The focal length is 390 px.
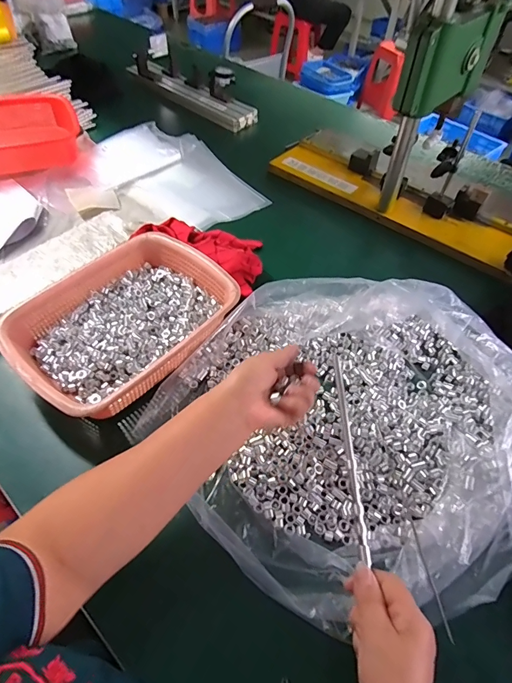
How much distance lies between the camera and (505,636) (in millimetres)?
378

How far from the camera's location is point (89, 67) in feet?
3.769

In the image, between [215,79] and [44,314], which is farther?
[215,79]

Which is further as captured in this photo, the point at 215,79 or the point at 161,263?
the point at 215,79

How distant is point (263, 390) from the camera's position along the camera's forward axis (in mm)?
411

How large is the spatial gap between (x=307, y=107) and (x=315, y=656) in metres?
1.176

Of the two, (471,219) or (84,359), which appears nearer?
(84,359)

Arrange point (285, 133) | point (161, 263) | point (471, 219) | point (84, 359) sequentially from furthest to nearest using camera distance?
point (285, 133), point (471, 219), point (161, 263), point (84, 359)

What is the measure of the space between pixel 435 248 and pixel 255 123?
1.986ft

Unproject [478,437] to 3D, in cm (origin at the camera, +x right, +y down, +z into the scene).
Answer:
(27.6, 12.0, 48.0)

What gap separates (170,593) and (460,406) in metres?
0.418

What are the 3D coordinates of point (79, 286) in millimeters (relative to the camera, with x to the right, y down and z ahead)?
(-265, -82, 582)

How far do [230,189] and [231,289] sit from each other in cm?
40.1

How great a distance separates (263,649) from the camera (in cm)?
36.7

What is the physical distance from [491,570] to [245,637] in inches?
10.12

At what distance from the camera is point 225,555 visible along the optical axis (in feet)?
1.340

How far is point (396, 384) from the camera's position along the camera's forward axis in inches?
21.64

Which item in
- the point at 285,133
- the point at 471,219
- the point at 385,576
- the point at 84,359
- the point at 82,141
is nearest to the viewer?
the point at 385,576

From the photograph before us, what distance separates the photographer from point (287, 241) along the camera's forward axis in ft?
3.388

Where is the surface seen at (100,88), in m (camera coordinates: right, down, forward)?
(-0.424, -0.688, 1.053)

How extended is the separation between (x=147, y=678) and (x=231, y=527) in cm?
14.5

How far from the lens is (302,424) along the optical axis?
0.505 m

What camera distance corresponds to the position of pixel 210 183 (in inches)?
34.52
